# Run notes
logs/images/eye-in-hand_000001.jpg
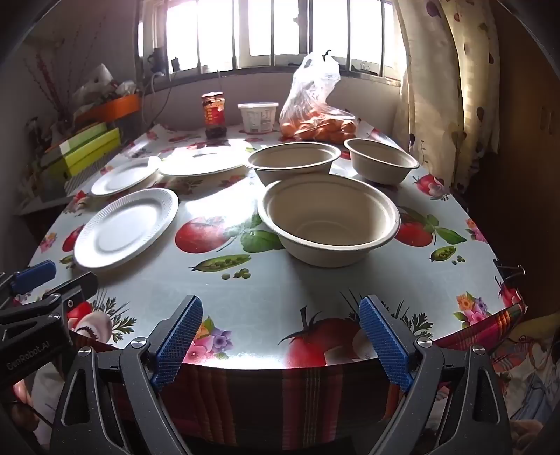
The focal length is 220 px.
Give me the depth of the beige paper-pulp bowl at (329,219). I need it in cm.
23.9
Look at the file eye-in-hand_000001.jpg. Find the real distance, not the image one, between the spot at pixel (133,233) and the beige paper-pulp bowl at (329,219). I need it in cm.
24.6
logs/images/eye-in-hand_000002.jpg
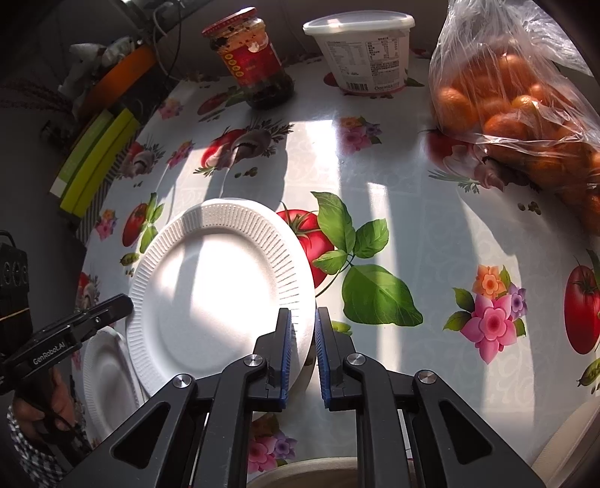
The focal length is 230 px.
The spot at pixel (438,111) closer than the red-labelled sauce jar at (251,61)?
Yes
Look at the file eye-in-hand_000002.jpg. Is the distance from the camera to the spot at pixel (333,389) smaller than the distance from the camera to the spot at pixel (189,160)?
Yes
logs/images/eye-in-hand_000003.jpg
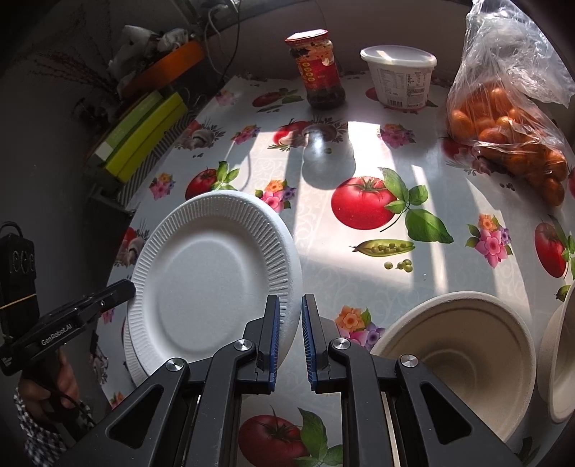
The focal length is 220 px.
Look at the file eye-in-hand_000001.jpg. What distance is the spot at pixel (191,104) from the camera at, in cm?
67.0
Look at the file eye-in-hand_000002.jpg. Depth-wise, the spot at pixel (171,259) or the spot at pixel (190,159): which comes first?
spot at pixel (171,259)
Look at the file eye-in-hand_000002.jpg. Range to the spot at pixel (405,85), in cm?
18.9
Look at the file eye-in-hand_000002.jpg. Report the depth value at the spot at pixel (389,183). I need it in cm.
15.1
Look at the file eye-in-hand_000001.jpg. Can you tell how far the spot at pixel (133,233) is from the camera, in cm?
23.3
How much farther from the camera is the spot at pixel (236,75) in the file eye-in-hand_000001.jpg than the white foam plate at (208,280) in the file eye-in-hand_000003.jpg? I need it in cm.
45.5
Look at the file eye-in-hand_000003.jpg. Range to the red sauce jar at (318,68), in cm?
24.6
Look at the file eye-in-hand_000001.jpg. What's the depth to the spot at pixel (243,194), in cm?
29.6
